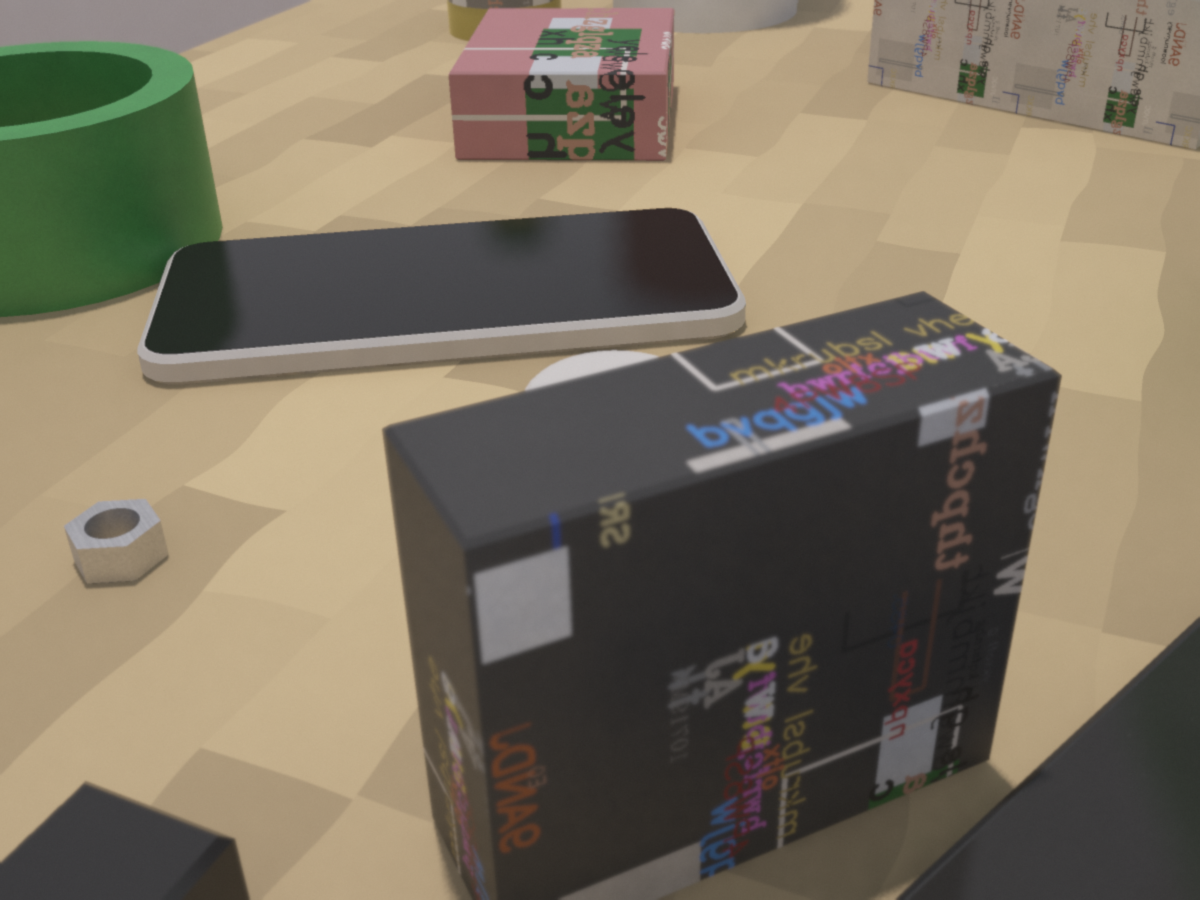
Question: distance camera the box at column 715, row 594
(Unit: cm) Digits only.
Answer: 15.9

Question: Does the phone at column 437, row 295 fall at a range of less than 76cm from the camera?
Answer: yes

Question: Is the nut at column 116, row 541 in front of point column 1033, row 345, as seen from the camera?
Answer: yes

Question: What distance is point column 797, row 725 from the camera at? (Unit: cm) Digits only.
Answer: 17.9

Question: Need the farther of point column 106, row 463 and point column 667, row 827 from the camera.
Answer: point column 106, row 463

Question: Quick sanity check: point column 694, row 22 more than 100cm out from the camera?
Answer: no

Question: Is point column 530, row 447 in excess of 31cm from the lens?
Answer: no

